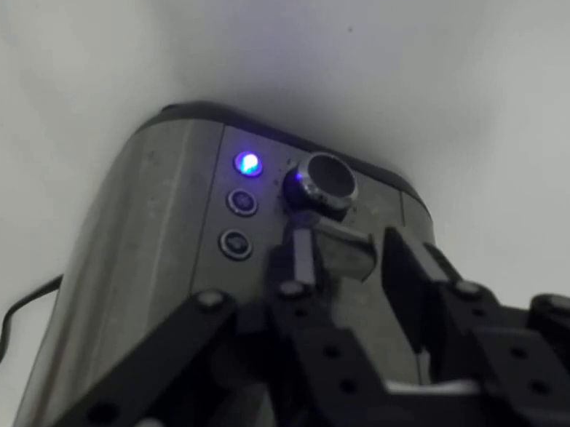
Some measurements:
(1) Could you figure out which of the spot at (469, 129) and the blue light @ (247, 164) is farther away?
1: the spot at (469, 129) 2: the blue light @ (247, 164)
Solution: 1: the spot at (469, 129)
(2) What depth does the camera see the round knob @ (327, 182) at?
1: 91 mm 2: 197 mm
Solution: 2: 197 mm
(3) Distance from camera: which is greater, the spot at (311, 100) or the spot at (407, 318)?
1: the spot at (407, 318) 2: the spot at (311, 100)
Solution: 2: the spot at (311, 100)
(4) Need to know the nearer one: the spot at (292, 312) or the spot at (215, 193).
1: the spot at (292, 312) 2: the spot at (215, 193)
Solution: 1: the spot at (292, 312)
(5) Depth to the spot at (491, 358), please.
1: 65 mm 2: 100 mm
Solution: 2: 100 mm
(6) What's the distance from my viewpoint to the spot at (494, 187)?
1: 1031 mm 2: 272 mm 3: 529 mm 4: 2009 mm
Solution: 2: 272 mm
